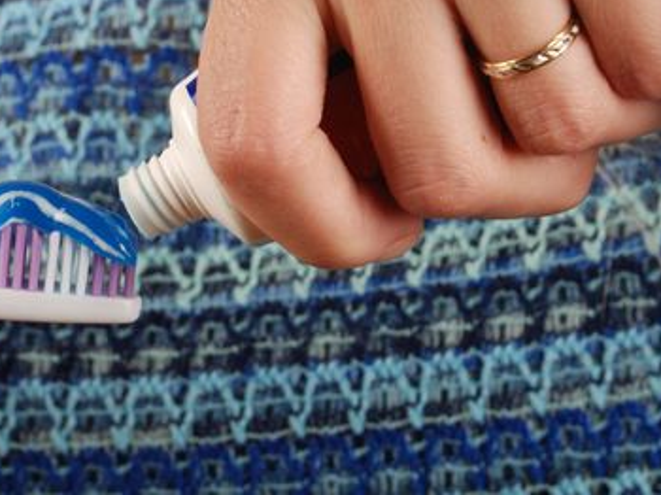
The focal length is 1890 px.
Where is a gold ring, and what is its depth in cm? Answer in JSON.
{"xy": [537, 55], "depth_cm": 29.7}
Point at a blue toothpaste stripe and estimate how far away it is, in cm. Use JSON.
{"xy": [51, 216], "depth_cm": 35.4}
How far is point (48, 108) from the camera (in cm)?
47.0
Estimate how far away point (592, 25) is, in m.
0.292
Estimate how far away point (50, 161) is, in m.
0.467
